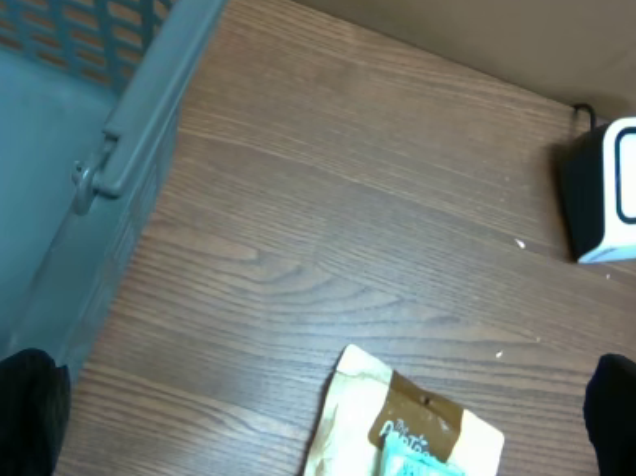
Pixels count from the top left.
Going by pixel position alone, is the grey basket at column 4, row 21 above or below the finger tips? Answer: above
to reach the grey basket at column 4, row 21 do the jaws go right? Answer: no
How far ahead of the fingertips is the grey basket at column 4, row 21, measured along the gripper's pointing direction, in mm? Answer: 333 millimeters
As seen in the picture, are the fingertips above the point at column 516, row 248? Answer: no
